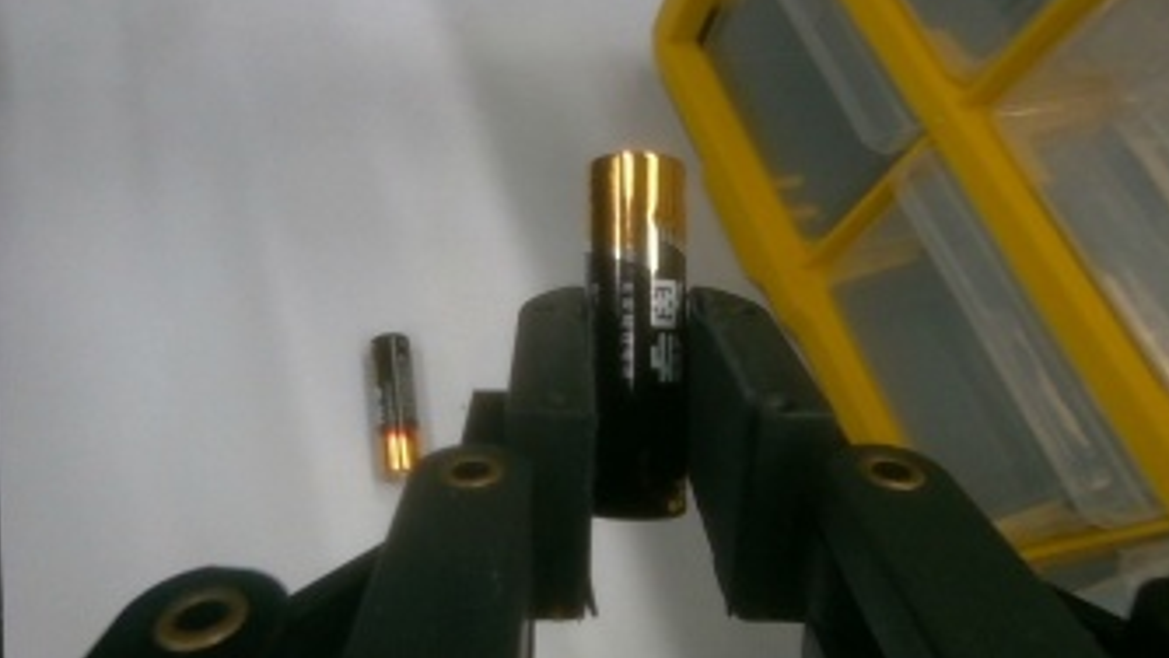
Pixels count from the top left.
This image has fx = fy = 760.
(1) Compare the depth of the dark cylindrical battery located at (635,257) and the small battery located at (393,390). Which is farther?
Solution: small battery
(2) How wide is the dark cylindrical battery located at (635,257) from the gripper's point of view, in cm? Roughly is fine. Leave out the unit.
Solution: 1
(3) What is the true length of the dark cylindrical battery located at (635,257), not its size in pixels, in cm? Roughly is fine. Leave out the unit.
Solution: 5
